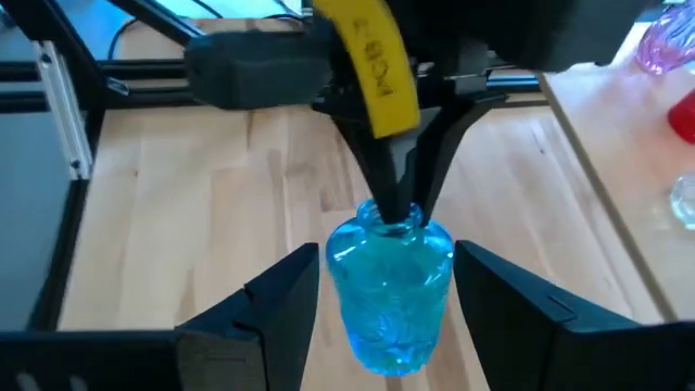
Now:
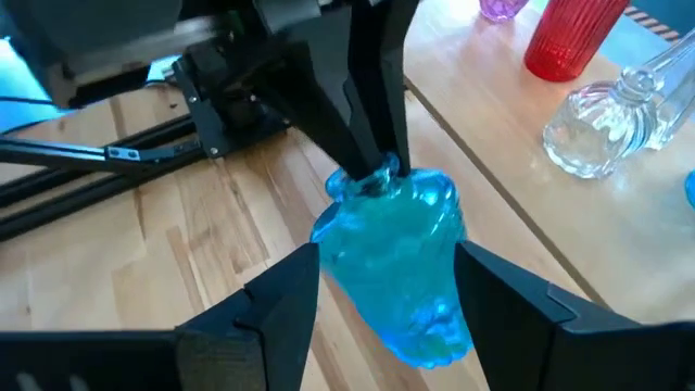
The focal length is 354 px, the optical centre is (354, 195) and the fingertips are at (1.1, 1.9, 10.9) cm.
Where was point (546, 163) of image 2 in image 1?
[668, 213]
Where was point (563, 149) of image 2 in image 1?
[689, 205]
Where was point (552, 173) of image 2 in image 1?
[672, 223]
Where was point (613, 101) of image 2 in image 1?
out of view
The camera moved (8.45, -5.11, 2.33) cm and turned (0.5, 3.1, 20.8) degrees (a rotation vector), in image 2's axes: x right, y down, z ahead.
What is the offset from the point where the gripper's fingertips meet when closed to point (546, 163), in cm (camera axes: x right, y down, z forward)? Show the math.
In image 1: (668, 213)
Lens distortion: small
Corrected for the turn = (668, 213) rotated by (-0.5, -3.1, -20.8) degrees = (623, 111)
Shift in x = 623 − 546 = 77 px
Pixels from centre = 623 − 354 = 269 px
Depth = (focal length × move right − pixels from centre × move ahead) / shift = (354 × 8.45 − 269 × 2.33) / 77 = (2991.3 − 626.77) / 77 = 2364.53 / 77 = 30.7 cm
Right of the camera ≈ 16.9 cm
Down from the camera ≈ -2.8 cm
From the fingertips = (right, down, depth) − fingertips = (16.9, -2.8, 30.7) − (1.1, 1.9, 10.9) = (15.8, -4.7, 19.8) cm
Is that point where the fingertips would close? no
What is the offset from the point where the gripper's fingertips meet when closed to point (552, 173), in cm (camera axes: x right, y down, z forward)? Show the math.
In image 1: (672, 223)
Lens distortion: small
Corrected for the turn = (672, 223) rotated by (-0.5, -3.1, -20.8) degrees = (629, 118)
Shift in x = 629 − 552 = 77 px
Pixels from centre = 629 − 354 = 275 px
Depth = (focal length × move right − pixels from centre × move ahead) / shift = (354 × 8.45 − 275 × 2.33) / 77 = (2991.3 − 640.75) / 77 = 2350.55 / 77 = 30.5 cm
Right of the camera = (x − centre x) × depth / focal length = (552 − 354) × 30.5 / 354 = 17.1 cm
Down from the camera = (y − centre y) × depth / focal length = (173 − 195) × 30.5 / 354 = -1.9 cm
From the fingertips = (right, down, depth) − fingertips = (17.1, -1.9, 30.5) − (1.1, 1.9, 10.9) = (16.0, -3.8, 19.6) cm
Is that point where the fingertips would close? no
